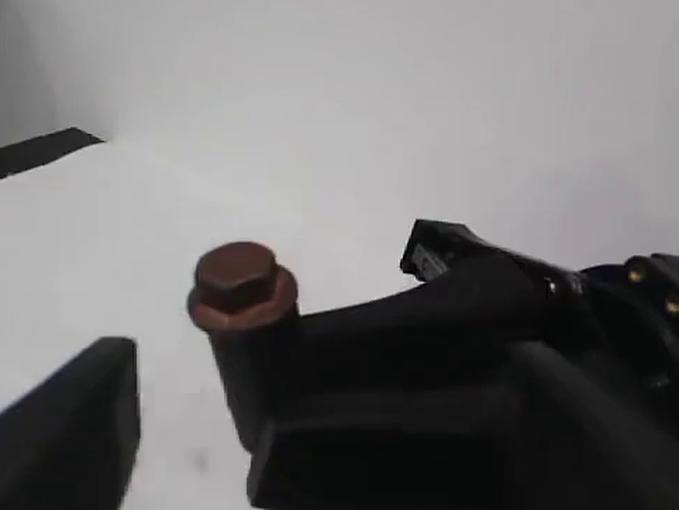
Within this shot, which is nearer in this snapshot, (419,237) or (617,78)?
(419,237)

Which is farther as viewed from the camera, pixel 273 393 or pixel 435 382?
pixel 435 382

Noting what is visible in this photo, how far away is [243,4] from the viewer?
724 mm

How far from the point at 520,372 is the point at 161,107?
770mm

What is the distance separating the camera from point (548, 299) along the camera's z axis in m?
0.165

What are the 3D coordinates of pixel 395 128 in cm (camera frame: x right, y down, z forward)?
(5.8, -13.1, 71.6)

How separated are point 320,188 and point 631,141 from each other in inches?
12.55

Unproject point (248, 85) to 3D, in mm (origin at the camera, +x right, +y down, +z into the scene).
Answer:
(-101, -189, 761)

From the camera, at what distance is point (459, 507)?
13.7 cm

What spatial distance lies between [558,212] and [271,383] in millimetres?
607

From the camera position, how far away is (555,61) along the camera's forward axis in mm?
632

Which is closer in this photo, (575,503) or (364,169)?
(575,503)

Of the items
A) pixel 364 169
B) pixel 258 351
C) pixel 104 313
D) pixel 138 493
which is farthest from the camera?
pixel 364 169

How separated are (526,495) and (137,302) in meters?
0.533

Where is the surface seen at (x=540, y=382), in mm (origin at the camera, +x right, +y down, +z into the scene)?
(30, 19, 106)

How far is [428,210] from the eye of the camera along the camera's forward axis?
0.736m

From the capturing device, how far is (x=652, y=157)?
0.636 meters

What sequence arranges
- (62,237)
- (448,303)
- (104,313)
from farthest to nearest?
(62,237), (104,313), (448,303)

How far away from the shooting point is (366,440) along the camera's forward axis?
126 millimetres

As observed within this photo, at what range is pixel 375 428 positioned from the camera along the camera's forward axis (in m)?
0.126

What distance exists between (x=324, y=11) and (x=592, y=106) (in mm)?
275

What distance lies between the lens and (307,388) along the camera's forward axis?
0.449 feet

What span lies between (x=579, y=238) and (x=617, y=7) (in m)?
0.216
